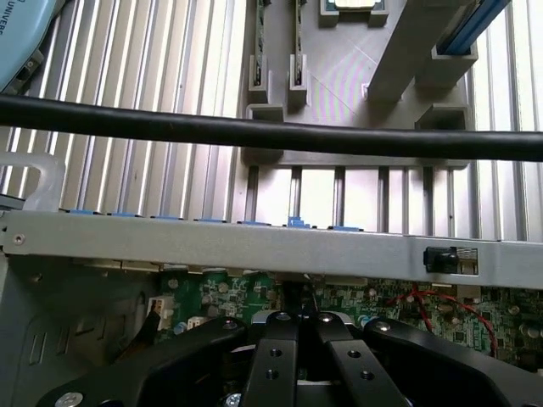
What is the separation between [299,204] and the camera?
303mm

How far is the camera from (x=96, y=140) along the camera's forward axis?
1.049 ft

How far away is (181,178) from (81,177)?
0.315 ft

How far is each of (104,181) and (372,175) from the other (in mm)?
248

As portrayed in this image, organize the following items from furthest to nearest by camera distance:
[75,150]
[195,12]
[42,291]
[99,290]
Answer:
[195,12] → [75,150] → [99,290] → [42,291]

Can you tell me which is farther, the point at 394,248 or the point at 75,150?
the point at 75,150

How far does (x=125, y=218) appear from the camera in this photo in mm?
127

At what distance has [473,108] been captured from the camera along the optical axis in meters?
0.312

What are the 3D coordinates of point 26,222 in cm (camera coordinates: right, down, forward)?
(-9.6, 0.6, 12.9)

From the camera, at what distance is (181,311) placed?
0.889 feet

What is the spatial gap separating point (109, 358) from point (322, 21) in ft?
1.110

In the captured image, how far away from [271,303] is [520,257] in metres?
0.184

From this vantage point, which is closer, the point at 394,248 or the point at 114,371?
the point at 114,371

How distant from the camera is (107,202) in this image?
307mm

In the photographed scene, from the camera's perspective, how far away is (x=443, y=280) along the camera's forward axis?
12.2 centimetres

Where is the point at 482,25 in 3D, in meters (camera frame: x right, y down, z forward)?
(0.155, -0.133, 0.242)

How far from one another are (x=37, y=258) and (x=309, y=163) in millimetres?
219

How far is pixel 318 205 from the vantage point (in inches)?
11.87

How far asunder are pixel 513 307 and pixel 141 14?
1.437 feet

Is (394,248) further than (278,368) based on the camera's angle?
Yes

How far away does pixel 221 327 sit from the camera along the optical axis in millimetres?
108

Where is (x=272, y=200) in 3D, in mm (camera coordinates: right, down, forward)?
(2, -6, 304)

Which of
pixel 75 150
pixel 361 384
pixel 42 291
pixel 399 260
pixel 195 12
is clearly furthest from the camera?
pixel 195 12
